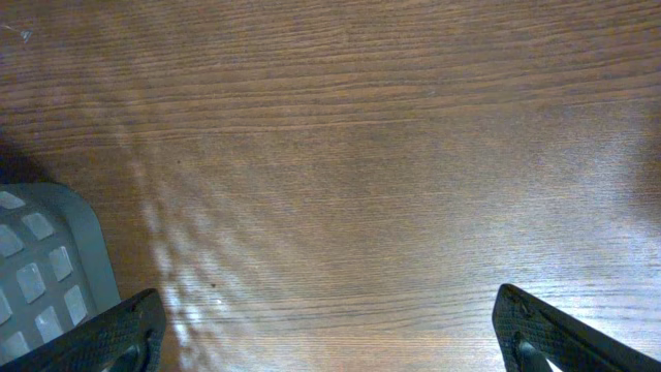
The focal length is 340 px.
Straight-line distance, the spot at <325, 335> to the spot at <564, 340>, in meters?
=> Approx. 0.241 m.
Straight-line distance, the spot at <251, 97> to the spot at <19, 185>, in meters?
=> Approx. 0.178 m.
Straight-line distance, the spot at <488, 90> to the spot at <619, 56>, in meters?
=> Approx. 0.076 m.
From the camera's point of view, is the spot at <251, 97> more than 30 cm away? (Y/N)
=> N.
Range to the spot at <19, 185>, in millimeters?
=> Approx. 236 mm.
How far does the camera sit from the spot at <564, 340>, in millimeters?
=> Approx. 68 mm.
